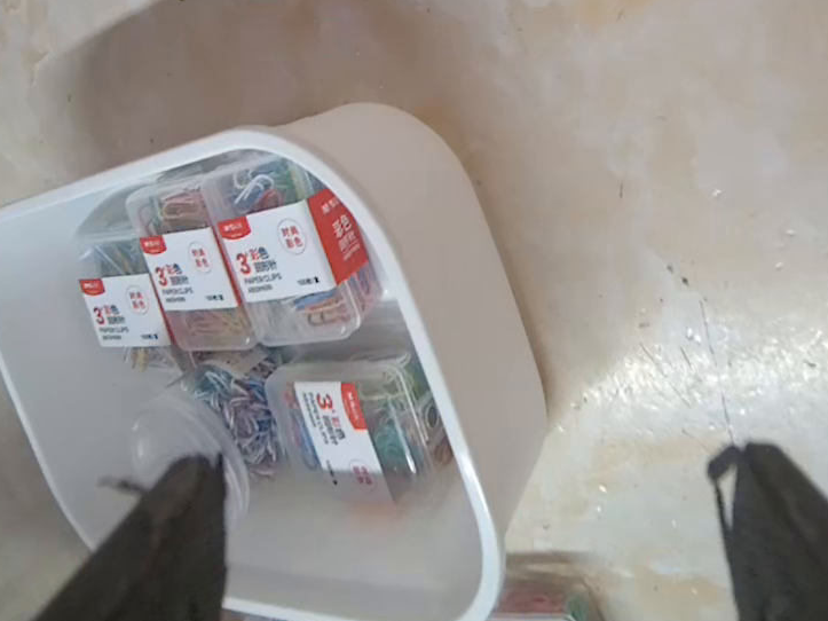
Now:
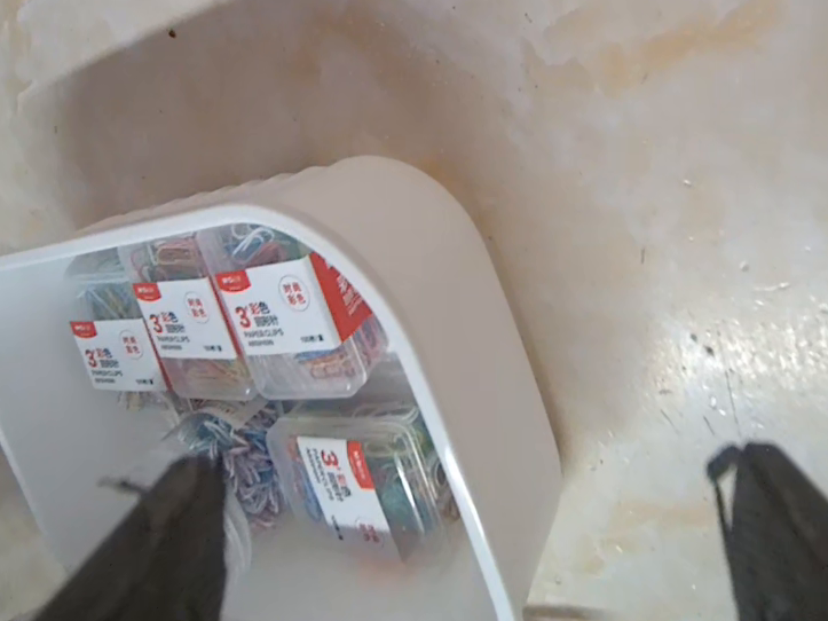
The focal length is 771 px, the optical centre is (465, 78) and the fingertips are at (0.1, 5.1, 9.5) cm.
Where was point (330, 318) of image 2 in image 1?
[326, 262]
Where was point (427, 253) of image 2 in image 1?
[420, 194]
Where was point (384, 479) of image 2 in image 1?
[377, 421]
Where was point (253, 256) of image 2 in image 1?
[253, 203]
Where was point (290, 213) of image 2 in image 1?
[293, 141]
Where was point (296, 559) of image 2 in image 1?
[292, 505]
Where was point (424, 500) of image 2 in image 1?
[415, 441]
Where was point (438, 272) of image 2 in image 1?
[430, 213]
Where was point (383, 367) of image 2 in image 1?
[377, 313]
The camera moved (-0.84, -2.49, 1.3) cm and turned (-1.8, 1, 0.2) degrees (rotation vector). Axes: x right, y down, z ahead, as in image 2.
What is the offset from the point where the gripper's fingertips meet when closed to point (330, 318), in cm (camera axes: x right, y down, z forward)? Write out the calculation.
In image 1: (326, 262)
Lens distortion: small
With the camera's turn undone = (326, 262) rotated by (1.8, -1, -0.2) degrees = (314, 238)
Parallax in y = 238 - 318 = -80 px
Pixels from centre = 238 - 78 = 160 px
Depth = (focal length × move down - pixels from centre × move ahead) / parallax = (771 × (-2.49) - 160 × 1.3) / (-80) = (-1919.79 - 208) / (-80) = -2127.79 / (-80) = 26.6 cm
Right of the camera ≈ -4.7 cm
Down from the camera ≈ 7.7 cm
From the fingertips = (right, down, depth) - fingertips = (-4.7, 7.7, 26.6) - (0.1, 5.1, 9.5) = (-4.8, 2.6, 17.1) cm
Would closing now pinch that exact spot? no
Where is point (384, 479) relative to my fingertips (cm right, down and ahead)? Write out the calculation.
In image 1: (377, 421)
Lens distortion: small
With the camera's turn undone = (377, 421) rotated by (1.8, -1, -0.2) degrees = (366, 393)
Parallax in y = 393 - 479 = -86 px
Pixels from centre = 393 - 78 = 315 px
Depth = (focal length × move down - pixels from centre × move ahead) / parallax = (771 × (-2.49) - 315 × 1.3) / (-86) = (-1919.79 - 409.5) / (-86) = -2329.29 / (-86) = 27.1 cm
Right of the camera ≈ -2.9 cm
Down from the camera ≈ 13.2 cm
From the fingertips = (right, down, depth) - fingertips = (-2.9, 13.2, 27.1) - (0.1, 5.1, 9.5) = (-3.0, 8.1, 17.6) cm
Would closing now pinch that exact spot? no
